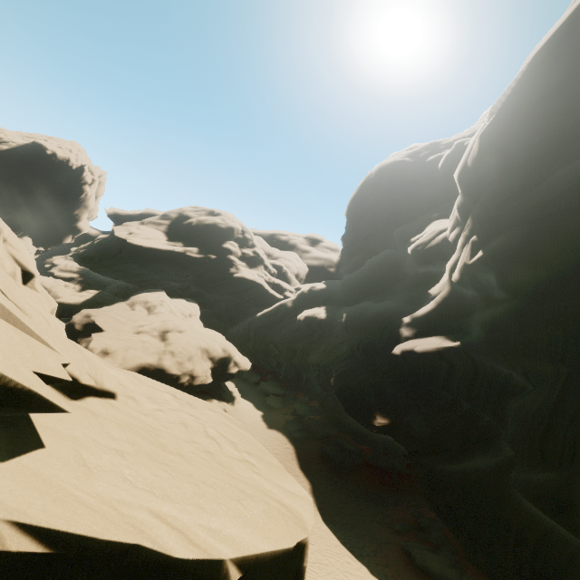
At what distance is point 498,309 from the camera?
1589 cm

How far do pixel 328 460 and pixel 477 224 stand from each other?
2377cm

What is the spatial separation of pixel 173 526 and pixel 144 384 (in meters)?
5.86

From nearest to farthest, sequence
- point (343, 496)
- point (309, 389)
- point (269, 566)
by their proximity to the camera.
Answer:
1. point (269, 566)
2. point (343, 496)
3. point (309, 389)

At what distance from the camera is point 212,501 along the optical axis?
189 inches

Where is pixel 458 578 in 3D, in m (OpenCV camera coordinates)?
(8.85, 15.19, 15.27)

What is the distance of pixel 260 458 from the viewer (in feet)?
24.7

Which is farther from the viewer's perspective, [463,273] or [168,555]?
[463,273]

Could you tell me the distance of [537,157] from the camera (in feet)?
54.5

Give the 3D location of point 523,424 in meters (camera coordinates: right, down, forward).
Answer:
(11.25, 6.49, 13.98)

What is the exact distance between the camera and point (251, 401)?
37438 millimetres

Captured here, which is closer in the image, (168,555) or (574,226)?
(168,555)

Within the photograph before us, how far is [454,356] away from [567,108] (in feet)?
50.3

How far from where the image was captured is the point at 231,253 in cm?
5153

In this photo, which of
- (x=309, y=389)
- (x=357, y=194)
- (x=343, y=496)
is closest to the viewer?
(x=343, y=496)

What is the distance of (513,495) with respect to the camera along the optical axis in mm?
14305

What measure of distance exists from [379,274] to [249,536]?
4170 centimetres

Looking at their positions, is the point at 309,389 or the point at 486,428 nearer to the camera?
the point at 486,428

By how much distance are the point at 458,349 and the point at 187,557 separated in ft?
66.9

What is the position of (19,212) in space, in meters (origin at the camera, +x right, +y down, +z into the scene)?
(-52.06, -14.91, 55.81)

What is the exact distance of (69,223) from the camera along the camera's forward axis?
2749 inches

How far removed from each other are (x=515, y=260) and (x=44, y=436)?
64.0 ft

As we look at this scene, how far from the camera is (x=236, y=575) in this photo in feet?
12.8
